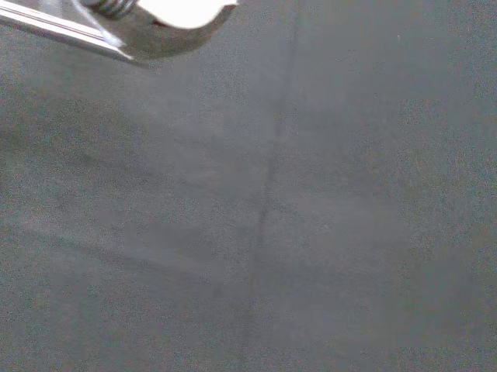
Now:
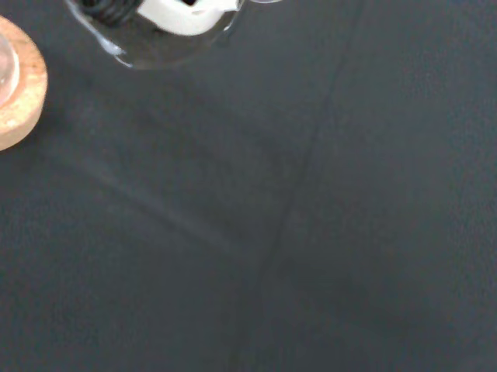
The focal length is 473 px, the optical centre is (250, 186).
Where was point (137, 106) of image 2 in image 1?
[69, 149]
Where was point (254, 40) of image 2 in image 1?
[188, 54]
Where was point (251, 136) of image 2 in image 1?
[205, 146]
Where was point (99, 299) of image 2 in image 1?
[58, 359]
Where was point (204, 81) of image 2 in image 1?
[140, 107]
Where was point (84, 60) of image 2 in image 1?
[5, 120]
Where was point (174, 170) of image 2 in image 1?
[123, 201]
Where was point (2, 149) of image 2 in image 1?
out of view
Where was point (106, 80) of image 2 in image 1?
[31, 133]
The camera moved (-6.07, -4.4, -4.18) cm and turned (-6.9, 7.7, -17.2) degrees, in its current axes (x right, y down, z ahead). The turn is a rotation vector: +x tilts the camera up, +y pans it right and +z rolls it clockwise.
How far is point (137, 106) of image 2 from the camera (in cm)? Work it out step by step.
Match in image 1: (69, 149)
Lens distortion: small
With the camera's turn undone = (69, 149) rotated by (6.9, -7.7, 17.2) degrees = (17, 20)
Disparity in x = 17 - 137 = -120 px
Pixels from centre = 17 - 250 = -233 px
Depth = (focal length × move right - pixels from centre × move ahead) / disparity = (473 × (-6.07) - (-233) × (-4.18)) / (-120) = (-2871.11 - 973.94) / (-120) = -3845.05 / (-120) = 32.0 cm
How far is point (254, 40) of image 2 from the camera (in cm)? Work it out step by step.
Match in image 1: (188, 54)
Lens distortion: small
With the camera's turn undone = (188, 54) rotated by (6.9, -7.7, 17.2) degrees = (172, -36)
Disparity in x = 172 - 254 = -82 px
Pixels from centre = 172 - 250 = -78 px
Depth = (focal length × move right - pixels from centre × move ahead) / disparity = (473 × (-6.07) - (-78) × (-4.18)) / (-82) = (-2871.11 - 326.04) / (-82) = -3197.15 / (-82) = 39.0 cm
